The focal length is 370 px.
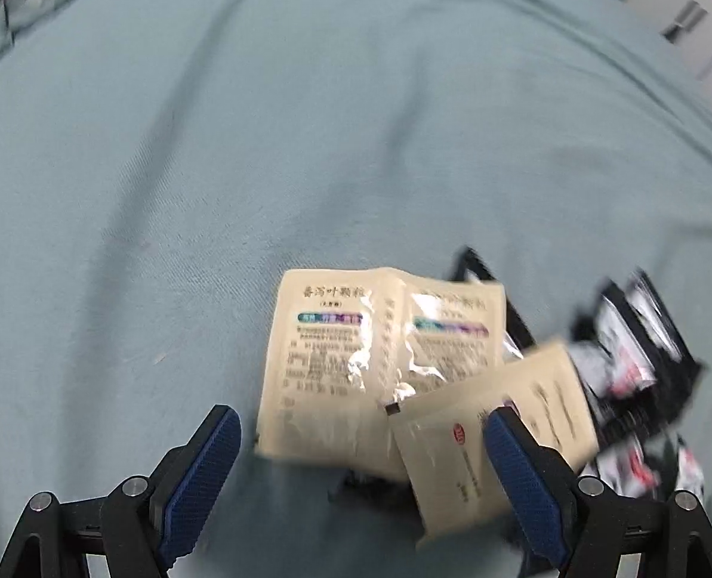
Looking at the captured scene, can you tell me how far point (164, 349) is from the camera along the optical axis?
0.136m

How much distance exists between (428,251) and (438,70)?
0.450 feet

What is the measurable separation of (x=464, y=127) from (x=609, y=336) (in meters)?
0.139

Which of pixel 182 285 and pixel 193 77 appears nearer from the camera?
pixel 182 285

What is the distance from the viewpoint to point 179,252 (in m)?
0.149

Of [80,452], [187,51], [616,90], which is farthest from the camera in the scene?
[616,90]

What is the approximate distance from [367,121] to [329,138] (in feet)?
0.081

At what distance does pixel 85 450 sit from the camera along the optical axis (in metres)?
0.116

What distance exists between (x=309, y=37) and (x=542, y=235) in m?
0.192

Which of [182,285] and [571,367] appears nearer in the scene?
[571,367]

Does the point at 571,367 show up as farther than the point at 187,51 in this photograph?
No

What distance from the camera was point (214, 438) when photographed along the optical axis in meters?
0.092

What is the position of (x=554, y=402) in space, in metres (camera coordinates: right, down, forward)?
(0.070, 0.039, 0.113)

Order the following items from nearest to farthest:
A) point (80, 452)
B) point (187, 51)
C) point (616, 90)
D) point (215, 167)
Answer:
point (80, 452), point (215, 167), point (187, 51), point (616, 90)

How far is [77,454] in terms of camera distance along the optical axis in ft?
0.375

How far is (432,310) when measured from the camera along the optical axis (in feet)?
0.419

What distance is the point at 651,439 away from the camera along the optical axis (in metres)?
0.127

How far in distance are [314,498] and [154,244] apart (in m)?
0.128

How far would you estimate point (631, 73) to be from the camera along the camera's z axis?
10.92 inches

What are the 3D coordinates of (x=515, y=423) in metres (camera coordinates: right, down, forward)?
(0.047, 0.039, 0.096)

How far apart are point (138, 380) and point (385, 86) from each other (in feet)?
0.657

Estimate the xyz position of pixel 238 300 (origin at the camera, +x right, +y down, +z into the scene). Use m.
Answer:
(-0.048, 0.005, 0.146)

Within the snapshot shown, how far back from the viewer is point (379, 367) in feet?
0.398
